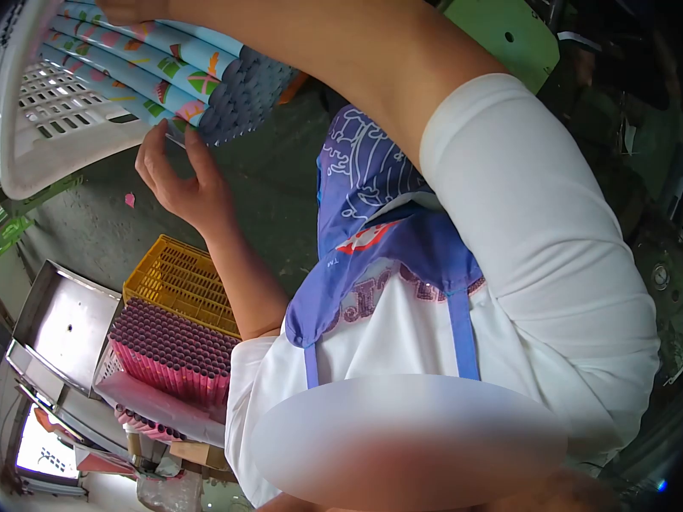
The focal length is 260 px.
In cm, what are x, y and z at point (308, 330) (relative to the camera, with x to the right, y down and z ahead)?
(-2.9, 6.7, 22.9)

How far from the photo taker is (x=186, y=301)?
100.0cm

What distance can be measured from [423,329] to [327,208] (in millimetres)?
310

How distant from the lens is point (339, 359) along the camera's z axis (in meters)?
0.205

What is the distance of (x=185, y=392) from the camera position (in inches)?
37.77

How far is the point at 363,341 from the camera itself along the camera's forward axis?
18.8cm

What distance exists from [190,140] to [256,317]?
25.3 centimetres

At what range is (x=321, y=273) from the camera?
0.259m

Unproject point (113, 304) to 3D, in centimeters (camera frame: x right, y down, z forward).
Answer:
(-193.7, 40.9, 157.8)

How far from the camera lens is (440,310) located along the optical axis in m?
0.173

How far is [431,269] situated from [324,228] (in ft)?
0.954

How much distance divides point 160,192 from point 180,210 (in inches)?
1.19

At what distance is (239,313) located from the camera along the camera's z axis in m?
0.360

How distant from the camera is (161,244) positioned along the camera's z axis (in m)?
1.139

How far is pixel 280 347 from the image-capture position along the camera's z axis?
241 millimetres

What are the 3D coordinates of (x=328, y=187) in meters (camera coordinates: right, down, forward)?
(-0.021, -0.113, 0.422)
